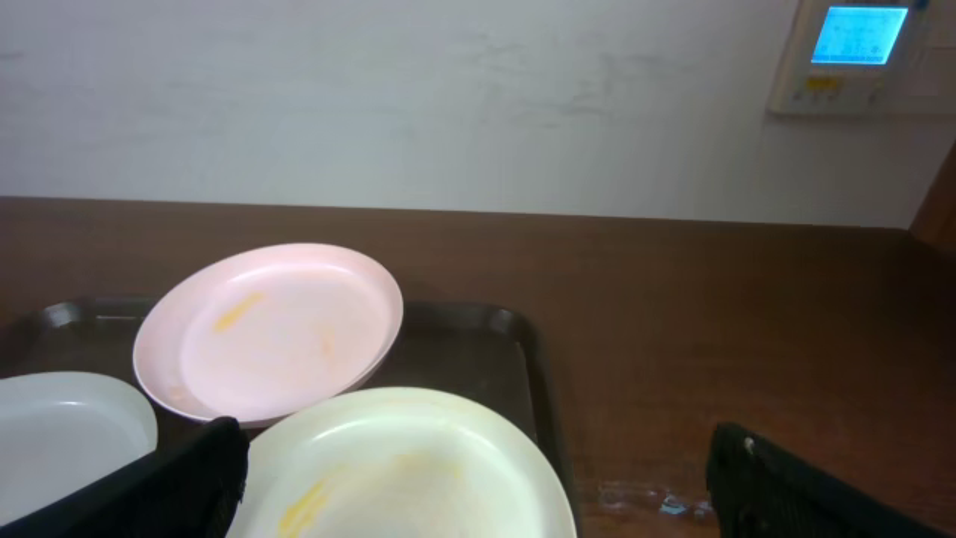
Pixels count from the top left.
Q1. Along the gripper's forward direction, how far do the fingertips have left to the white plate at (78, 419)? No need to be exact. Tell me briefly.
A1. Around 17 cm forward.

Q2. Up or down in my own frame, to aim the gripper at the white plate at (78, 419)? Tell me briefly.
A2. Shift down.

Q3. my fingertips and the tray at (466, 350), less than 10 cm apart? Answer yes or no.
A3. No

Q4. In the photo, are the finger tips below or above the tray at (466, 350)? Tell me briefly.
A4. In the photo, the finger tips are below the tray at (466, 350).

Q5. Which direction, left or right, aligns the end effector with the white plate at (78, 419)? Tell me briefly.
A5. Left, as far as I can tell.

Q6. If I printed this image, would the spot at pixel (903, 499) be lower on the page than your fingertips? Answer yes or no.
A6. Yes.

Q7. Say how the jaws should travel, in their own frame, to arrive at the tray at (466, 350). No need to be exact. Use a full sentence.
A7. Move the gripper 1 cm left, 15 cm down and 25 cm forward.

